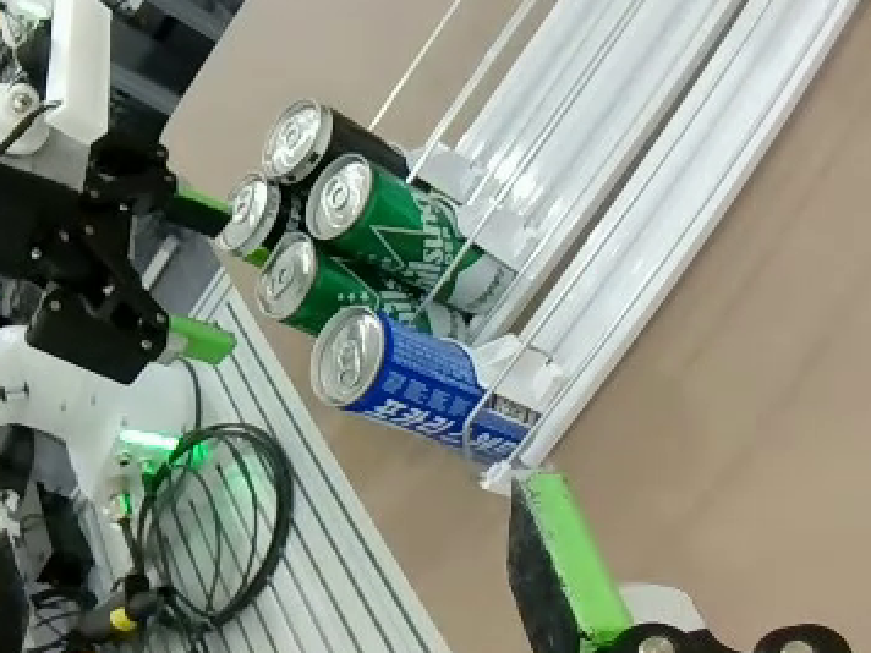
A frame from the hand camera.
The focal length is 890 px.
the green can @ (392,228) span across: 5 cm
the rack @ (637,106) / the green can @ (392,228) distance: 18 cm
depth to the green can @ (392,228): 48 cm
